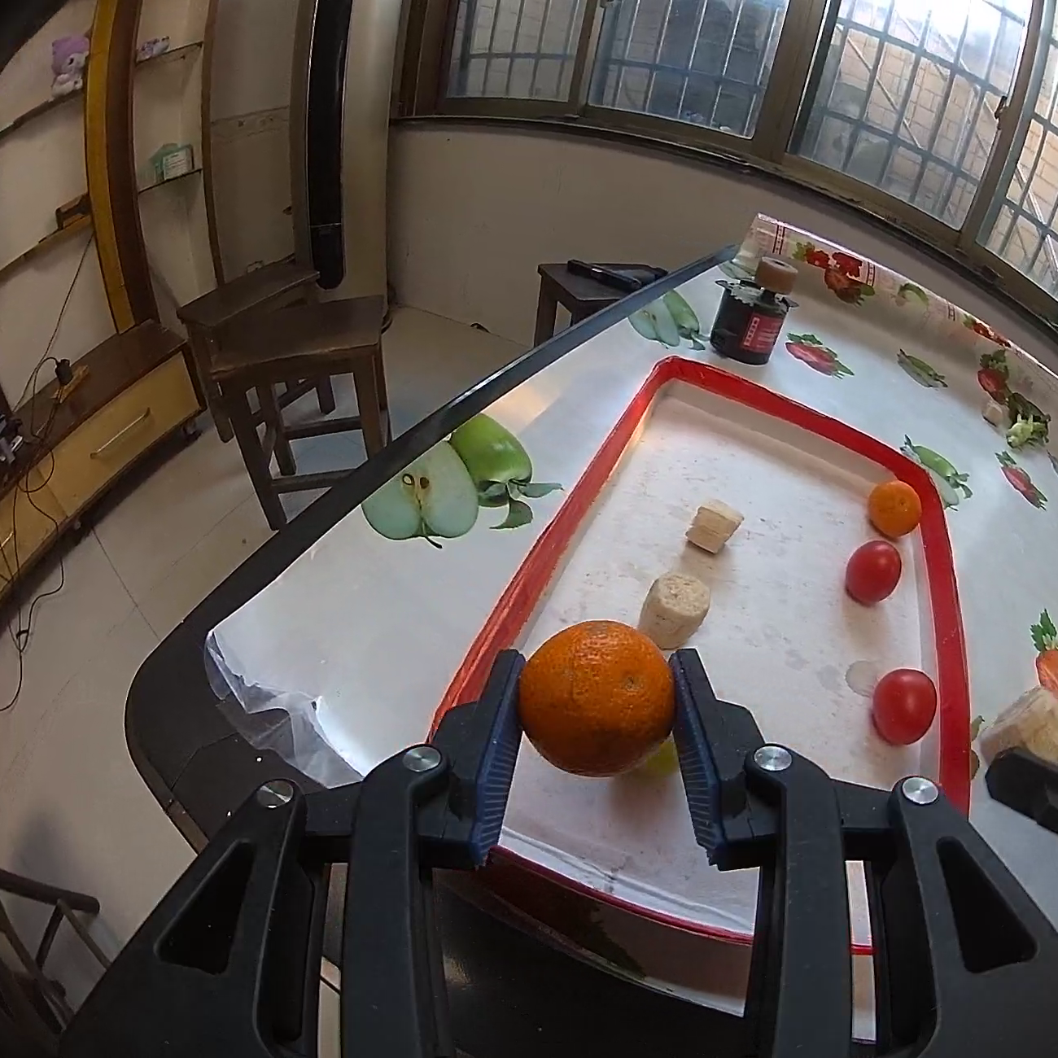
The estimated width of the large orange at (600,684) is 0.034m.
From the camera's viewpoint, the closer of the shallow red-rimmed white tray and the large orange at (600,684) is the large orange.
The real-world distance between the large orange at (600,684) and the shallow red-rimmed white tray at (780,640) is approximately 0.146m.
